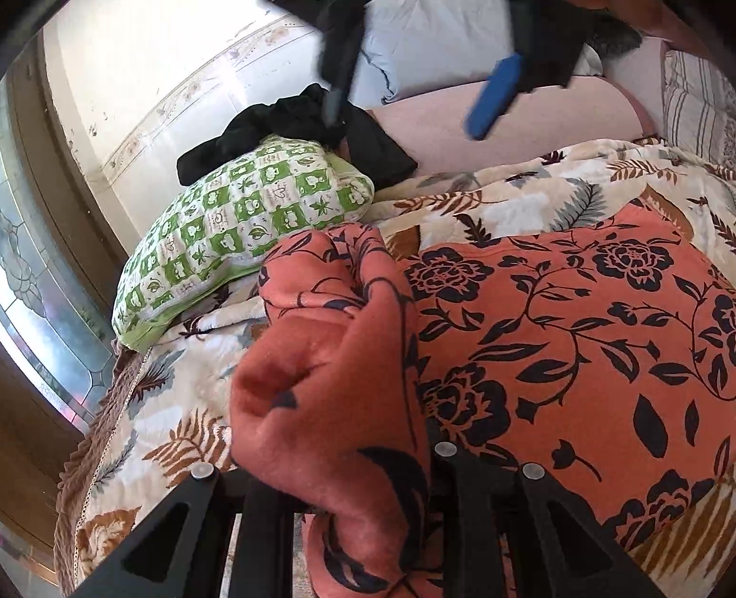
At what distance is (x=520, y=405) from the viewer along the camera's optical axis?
11.8 cm

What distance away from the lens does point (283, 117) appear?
0.466 meters

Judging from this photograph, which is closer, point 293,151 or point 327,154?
point 293,151

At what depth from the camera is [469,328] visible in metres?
0.173

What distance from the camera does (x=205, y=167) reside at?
17.35 inches

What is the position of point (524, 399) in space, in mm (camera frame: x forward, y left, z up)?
(120, -75, -47)

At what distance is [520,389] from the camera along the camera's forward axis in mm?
125

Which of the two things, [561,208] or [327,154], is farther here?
[327,154]

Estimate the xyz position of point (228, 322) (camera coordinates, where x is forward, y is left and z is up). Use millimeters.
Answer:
(358, 187, -29)

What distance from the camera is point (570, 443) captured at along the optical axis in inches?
3.59

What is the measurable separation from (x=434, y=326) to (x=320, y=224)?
0.863ft

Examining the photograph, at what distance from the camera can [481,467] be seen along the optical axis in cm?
6.6

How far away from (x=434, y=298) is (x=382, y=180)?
32.9 centimetres

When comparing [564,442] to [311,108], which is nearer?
[564,442]

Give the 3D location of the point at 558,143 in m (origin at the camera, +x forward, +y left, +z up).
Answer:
(0.417, -0.369, 0.310)

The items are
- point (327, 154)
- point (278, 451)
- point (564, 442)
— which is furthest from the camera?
point (327, 154)

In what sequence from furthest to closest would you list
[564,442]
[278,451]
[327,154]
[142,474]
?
[327,154]
[142,474]
[564,442]
[278,451]

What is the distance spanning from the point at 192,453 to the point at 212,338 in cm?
18.0

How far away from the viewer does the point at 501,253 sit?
0.767 feet

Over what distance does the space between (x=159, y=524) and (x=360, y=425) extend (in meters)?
0.058

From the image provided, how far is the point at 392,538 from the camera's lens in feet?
0.166

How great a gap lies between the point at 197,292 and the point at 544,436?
0.455 meters

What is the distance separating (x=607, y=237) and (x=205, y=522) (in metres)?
0.325
